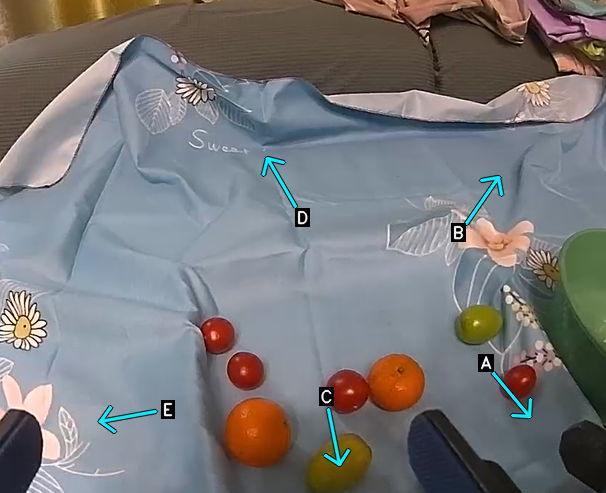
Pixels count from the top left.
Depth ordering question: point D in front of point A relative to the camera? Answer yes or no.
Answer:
No
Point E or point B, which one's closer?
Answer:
Point E
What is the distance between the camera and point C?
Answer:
About 0.244m
